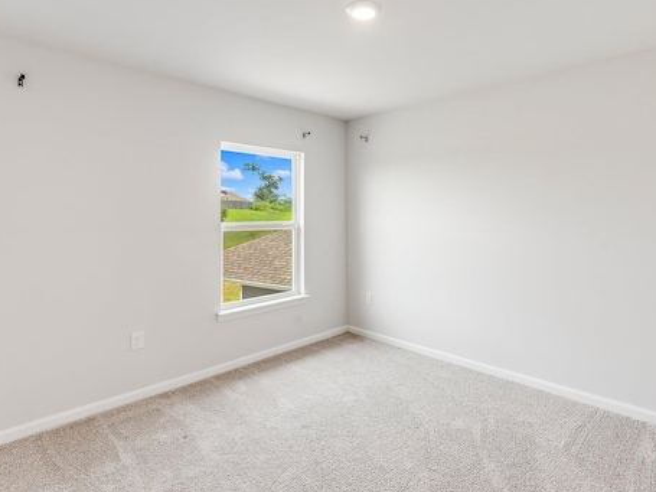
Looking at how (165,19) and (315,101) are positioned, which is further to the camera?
(315,101)

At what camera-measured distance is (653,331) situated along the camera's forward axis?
91.8 inches

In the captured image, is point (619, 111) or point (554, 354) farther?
point (554, 354)

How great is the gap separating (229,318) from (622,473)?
9.13ft

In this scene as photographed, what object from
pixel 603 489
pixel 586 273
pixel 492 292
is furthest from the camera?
pixel 492 292

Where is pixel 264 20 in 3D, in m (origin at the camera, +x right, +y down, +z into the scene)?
(-0.32, -1.16, 2.14)

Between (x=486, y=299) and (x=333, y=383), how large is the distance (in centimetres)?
136

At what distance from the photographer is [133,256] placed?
119 inches

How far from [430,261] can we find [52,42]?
119 inches

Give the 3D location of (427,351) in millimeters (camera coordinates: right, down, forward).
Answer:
(907, 940, 3678)

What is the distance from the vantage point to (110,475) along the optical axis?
7.24ft

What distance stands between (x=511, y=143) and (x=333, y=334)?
99.2 inches

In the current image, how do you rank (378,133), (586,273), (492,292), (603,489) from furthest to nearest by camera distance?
(378,133) → (492,292) → (586,273) → (603,489)

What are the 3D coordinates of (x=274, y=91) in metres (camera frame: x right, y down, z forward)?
(-0.41, -1.25, 3.35)

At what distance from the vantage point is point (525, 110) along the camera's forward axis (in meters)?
2.87

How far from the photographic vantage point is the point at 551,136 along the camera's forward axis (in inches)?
108

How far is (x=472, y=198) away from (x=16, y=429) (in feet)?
10.9

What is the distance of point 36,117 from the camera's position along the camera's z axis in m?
2.61

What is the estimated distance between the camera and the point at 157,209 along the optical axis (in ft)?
10.2

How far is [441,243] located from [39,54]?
9.92ft

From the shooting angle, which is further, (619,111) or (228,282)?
(228,282)

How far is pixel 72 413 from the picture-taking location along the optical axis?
9.21ft

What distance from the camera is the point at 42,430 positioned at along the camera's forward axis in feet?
8.85
